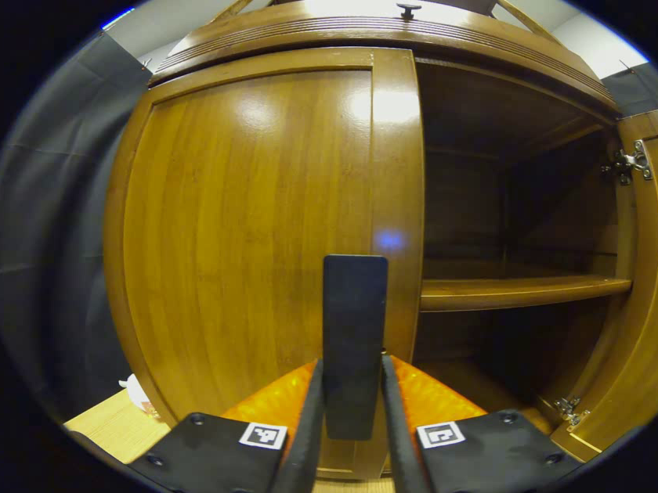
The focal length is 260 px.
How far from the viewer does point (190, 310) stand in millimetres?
159

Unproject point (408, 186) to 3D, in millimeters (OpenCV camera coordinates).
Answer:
(44, -39, 133)

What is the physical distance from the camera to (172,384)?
0.564 feet

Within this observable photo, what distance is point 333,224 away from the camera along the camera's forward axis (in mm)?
148

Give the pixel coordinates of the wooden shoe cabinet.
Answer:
(356, 32)

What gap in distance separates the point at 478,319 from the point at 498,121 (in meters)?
0.460

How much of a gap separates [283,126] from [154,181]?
11.1 cm

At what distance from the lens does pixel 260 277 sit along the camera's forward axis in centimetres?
15.4

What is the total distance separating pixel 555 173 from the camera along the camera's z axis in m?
0.257

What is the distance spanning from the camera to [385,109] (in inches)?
5.17

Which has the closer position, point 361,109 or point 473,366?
point 361,109

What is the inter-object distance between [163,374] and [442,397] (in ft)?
0.781

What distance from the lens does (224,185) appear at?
0.495 ft

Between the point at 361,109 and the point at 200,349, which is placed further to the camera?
the point at 200,349

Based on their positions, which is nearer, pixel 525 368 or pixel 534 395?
pixel 534 395

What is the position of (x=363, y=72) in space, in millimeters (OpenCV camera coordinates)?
(21, -142, 137)

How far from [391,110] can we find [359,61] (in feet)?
0.197

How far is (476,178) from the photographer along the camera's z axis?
45.2 cm

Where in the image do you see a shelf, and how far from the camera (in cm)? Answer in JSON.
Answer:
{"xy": [519, 292], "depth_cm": 14.0}
